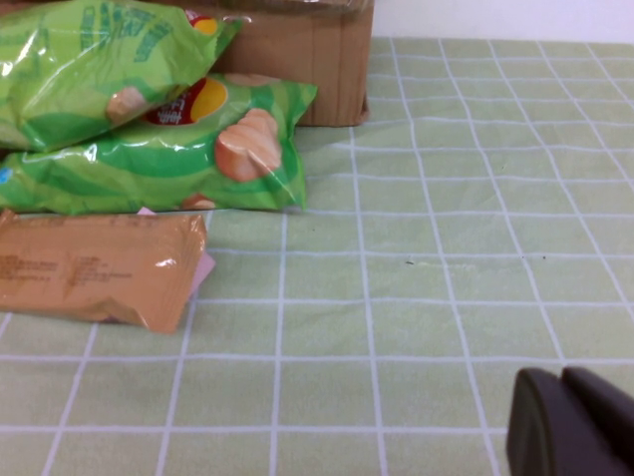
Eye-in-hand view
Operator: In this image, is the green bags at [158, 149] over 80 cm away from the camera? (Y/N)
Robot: N
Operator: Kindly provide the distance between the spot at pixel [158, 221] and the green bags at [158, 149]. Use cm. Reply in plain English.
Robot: distance from the spot at pixel [158, 221] to the green bags at [158, 149] is roughly 7.7 cm
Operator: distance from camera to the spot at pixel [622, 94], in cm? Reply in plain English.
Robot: The camera is separated from the spot at pixel [622, 94] by 54.1 cm.
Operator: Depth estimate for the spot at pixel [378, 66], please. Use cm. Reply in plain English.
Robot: From where the picture was taken, the spot at pixel [378, 66] is about 56.2 cm away.
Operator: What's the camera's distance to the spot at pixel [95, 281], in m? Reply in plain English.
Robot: Looking through the camera, the spot at pixel [95, 281] is about 0.288 m away.
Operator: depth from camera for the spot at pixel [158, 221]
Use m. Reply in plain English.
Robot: From the viewpoint of this photo, the spot at pixel [158, 221] is 0.301 m away.
